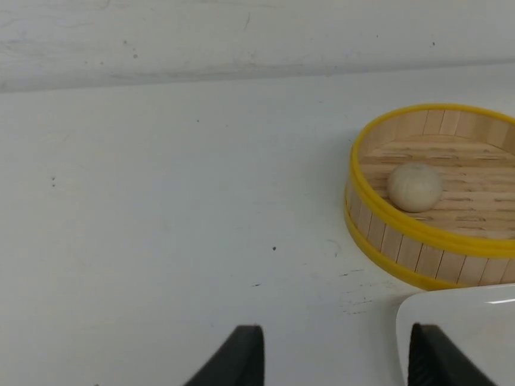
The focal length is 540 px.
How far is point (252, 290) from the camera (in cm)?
47.2
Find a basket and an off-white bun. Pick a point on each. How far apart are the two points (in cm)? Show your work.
Basket: pixel (432, 257), depth: about 46.1 cm
Off-white bun: pixel (413, 188), depth: about 50.4 cm
Difference across the image: about 6.2 cm
Depth difference = 50.4 - 46.1 = 4.3 cm
Straight-line distance = sqrt(difference across the image^2 + depth difference^2) = sqrt(6.2^2 + 4.3^2) = 7.5 cm
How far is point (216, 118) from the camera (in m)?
0.666
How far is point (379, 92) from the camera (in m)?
0.739
